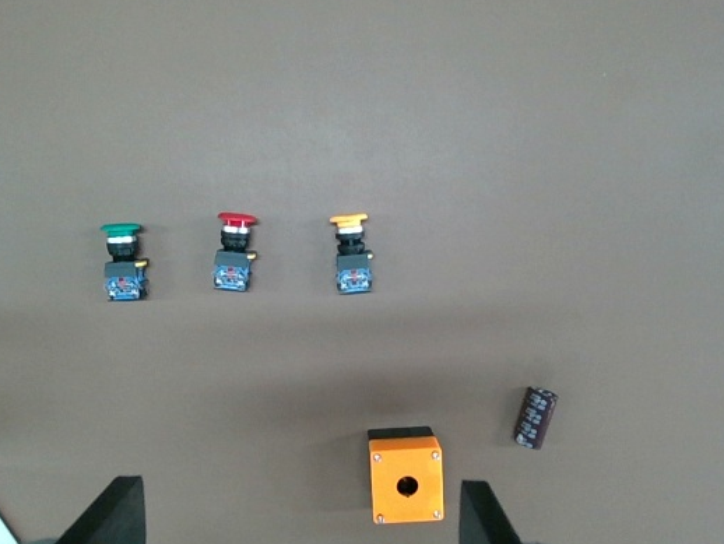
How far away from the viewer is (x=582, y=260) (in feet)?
1.933

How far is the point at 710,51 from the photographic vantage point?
57.6 centimetres

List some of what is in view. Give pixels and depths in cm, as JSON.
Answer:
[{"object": "table", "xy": [297, 508], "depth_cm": 60.1}]

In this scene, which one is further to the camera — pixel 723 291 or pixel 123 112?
pixel 723 291

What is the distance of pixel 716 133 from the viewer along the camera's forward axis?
0.583 m

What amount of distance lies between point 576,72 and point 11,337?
2.184ft

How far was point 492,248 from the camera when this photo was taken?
0.584m

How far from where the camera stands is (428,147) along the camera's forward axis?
1.879 ft

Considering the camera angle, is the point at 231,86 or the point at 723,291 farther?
the point at 723,291

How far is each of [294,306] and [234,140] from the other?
185mm

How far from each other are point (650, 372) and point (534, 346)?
0.135 m

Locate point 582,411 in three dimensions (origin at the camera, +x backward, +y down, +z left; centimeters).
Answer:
(-60.4, 15.6, -24.5)

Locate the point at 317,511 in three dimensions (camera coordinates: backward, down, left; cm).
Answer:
(-60.2, 27.3, 5.0)

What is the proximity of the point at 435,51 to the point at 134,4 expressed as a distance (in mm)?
309

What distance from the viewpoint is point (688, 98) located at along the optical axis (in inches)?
22.80

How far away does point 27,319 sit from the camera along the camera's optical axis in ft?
1.877

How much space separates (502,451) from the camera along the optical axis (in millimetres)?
604
